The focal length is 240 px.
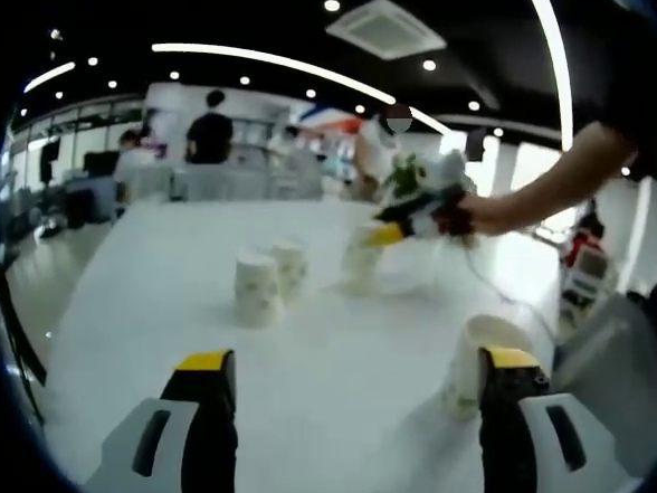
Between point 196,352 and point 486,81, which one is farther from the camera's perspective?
point 486,81

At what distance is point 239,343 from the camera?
0.255m

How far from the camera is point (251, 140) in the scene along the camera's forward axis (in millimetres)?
4519

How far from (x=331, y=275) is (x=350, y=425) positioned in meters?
0.310

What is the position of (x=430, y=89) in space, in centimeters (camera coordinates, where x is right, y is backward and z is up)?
(185.7, -350.6, 300.4)

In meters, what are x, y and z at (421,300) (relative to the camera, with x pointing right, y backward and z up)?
(0.171, -0.407, -0.099)

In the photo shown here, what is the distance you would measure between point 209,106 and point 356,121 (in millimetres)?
4510

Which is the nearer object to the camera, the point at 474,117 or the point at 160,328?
the point at 160,328

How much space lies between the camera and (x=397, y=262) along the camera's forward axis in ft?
1.884

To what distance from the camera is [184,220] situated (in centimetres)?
67.7

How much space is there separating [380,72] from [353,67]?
487 millimetres

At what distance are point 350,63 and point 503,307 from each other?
434.0 centimetres

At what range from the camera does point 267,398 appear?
0.189 meters

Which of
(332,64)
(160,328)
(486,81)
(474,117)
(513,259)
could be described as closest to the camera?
(160,328)

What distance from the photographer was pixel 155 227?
1.901 feet

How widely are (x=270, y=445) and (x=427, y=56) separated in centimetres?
396.7

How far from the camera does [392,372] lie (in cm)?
23.9

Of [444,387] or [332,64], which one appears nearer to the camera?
[444,387]

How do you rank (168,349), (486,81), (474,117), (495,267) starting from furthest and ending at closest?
1. (474,117)
2. (486,81)
3. (495,267)
4. (168,349)

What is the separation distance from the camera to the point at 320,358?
0.254 metres

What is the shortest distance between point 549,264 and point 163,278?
1.436 m

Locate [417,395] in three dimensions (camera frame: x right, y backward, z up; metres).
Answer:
(0.091, -0.205, -0.159)

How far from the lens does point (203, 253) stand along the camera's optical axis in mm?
475
